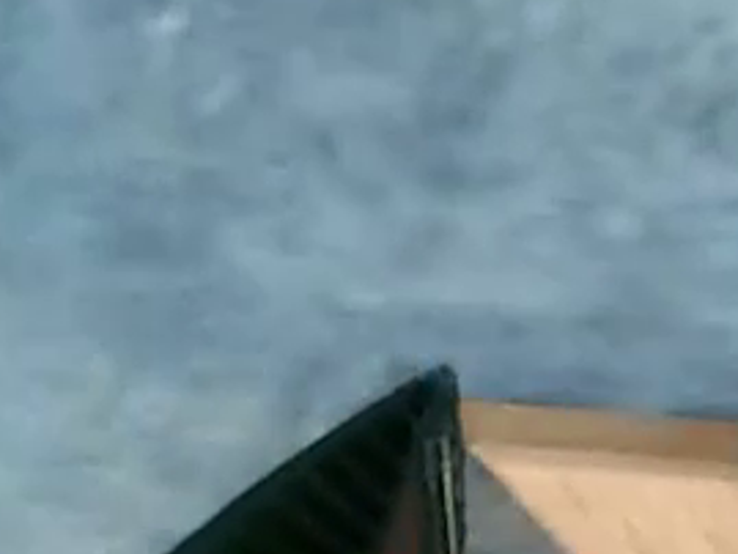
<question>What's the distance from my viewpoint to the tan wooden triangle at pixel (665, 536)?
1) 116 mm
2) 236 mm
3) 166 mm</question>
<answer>1)</answer>
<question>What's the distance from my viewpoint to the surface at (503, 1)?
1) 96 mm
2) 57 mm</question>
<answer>1)</answer>
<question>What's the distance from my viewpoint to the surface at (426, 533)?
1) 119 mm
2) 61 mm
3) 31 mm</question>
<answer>1)</answer>
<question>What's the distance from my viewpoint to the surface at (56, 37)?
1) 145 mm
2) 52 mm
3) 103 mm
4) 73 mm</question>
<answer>3)</answer>
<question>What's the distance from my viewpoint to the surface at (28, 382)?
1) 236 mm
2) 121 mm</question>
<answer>2)</answer>
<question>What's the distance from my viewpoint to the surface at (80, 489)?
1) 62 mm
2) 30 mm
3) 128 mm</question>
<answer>3)</answer>
